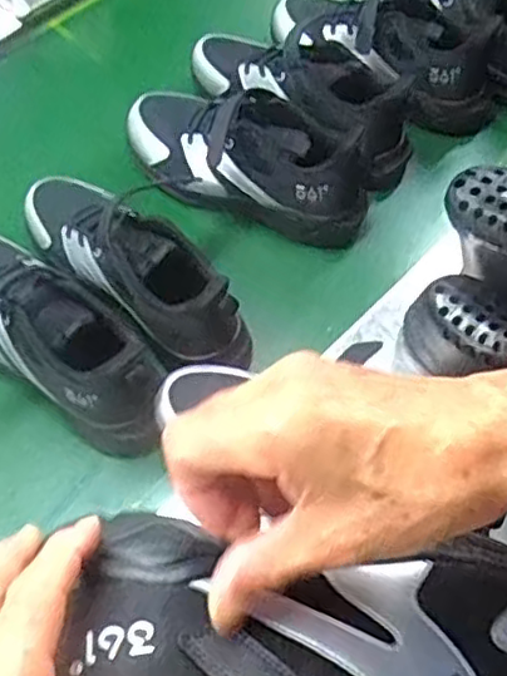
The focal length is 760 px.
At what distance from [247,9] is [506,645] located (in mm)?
945

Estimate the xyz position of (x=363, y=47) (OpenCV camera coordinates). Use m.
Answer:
(0.117, -0.310, 0.810)

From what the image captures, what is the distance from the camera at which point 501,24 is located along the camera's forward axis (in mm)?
790

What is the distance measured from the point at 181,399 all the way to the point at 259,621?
1.033ft

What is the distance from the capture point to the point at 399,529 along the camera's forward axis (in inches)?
10.34

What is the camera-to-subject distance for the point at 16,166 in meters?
0.843

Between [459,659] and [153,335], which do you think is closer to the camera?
[459,659]

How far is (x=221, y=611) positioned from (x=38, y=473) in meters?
0.397

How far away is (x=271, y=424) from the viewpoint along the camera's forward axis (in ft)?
0.847

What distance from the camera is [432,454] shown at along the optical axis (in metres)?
0.260

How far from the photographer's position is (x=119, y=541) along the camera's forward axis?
33.1cm

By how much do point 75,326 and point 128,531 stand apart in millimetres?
306

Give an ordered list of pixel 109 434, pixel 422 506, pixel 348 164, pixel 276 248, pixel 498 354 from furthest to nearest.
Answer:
pixel 276 248 > pixel 348 164 > pixel 109 434 > pixel 498 354 > pixel 422 506

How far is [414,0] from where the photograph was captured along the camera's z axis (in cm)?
80.4

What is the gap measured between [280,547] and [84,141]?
0.690 metres

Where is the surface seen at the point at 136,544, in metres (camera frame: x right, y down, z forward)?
(-0.050, 0.089, 0.327)

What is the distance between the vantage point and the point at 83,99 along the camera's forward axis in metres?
0.892

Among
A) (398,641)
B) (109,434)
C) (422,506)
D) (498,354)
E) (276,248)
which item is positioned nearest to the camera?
(422,506)

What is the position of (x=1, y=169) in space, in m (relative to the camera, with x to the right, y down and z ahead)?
(-0.275, -0.184, 0.838)

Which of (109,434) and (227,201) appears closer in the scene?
(109,434)

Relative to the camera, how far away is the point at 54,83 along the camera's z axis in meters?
0.886

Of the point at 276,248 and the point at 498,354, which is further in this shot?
the point at 276,248

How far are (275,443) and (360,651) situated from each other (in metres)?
0.105
